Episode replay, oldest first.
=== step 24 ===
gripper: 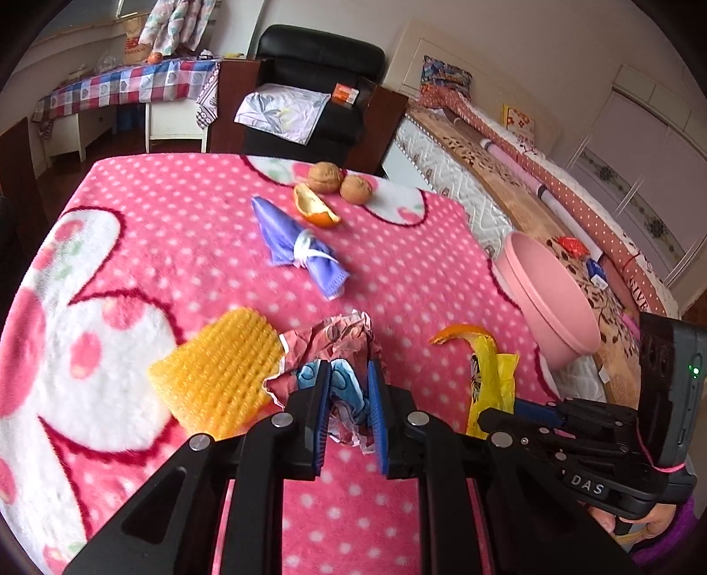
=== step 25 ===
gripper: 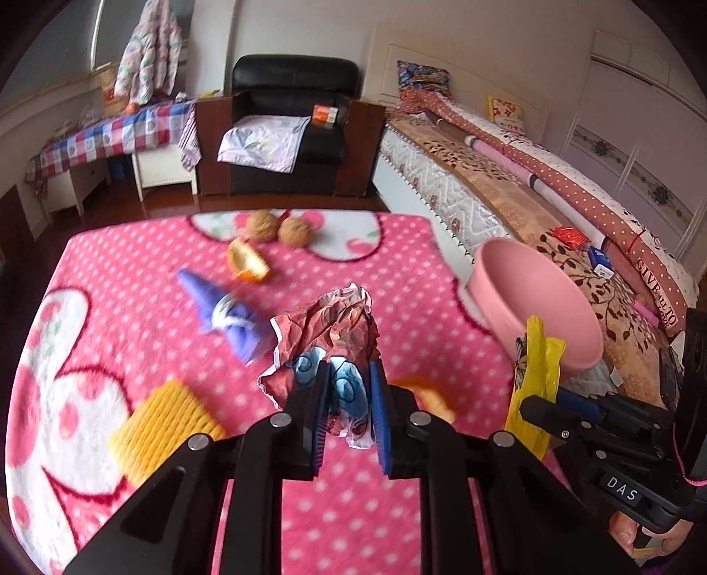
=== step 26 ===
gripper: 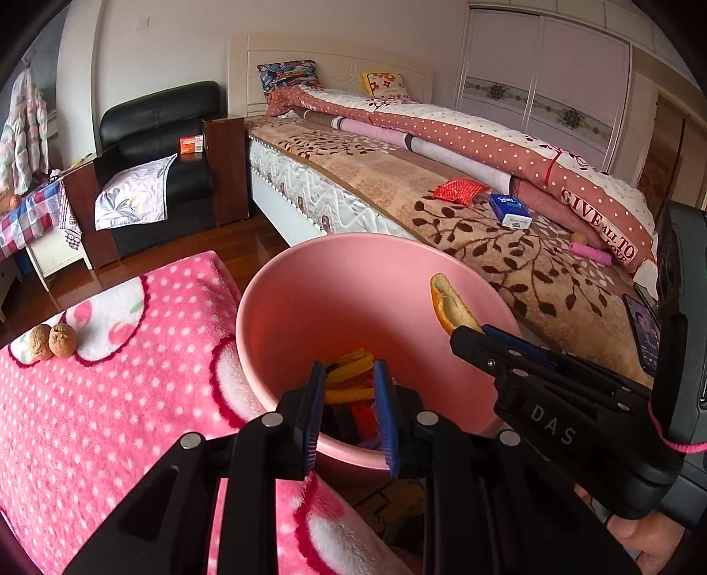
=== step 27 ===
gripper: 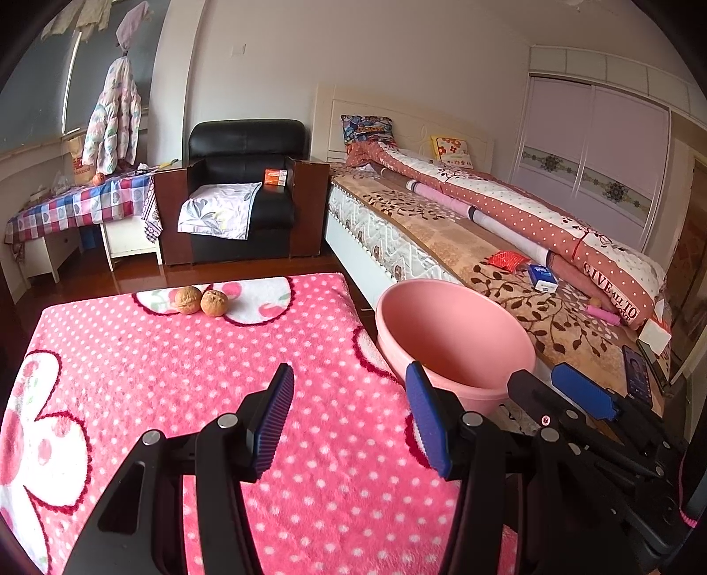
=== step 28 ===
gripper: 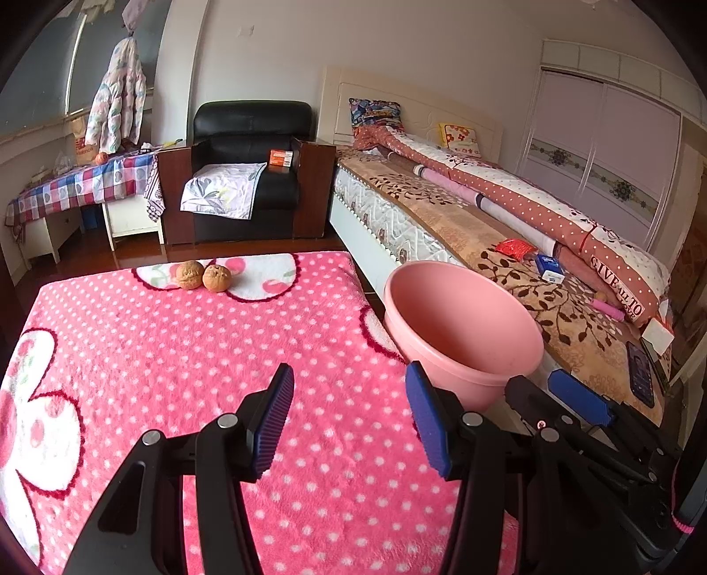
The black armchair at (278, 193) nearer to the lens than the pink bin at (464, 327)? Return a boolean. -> False
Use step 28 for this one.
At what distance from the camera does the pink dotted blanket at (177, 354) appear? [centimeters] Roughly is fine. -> 23 cm
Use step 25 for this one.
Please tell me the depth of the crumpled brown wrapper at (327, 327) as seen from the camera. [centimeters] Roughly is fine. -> 14 cm
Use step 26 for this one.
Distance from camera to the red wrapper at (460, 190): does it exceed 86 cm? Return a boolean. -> False
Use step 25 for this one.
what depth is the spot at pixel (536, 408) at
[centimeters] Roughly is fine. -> 13 cm
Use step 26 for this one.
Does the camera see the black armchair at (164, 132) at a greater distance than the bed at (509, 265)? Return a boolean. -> True
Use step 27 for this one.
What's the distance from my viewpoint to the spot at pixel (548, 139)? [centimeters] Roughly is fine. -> 193 cm
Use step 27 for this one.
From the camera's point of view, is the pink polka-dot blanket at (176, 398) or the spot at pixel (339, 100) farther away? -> The spot at pixel (339, 100)
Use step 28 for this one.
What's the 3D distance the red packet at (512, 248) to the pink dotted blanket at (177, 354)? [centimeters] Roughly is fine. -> 63 cm
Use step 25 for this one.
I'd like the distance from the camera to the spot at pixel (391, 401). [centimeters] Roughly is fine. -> 9 cm
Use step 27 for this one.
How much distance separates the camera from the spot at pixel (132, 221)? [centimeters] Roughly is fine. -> 106 cm
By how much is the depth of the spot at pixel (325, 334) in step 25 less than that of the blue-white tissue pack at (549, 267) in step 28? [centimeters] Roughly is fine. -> 33 cm
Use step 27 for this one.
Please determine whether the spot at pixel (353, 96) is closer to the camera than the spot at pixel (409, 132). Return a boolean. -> True
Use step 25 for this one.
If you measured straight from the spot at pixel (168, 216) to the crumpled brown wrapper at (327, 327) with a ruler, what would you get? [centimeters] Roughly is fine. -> 139 cm
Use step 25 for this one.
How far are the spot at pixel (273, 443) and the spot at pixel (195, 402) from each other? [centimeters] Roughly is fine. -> 12 cm
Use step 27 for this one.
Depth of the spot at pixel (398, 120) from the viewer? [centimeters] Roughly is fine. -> 173 cm
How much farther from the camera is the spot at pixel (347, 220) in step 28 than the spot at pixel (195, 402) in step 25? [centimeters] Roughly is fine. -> 110 cm
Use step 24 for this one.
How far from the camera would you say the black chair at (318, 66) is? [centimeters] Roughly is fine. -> 118 cm
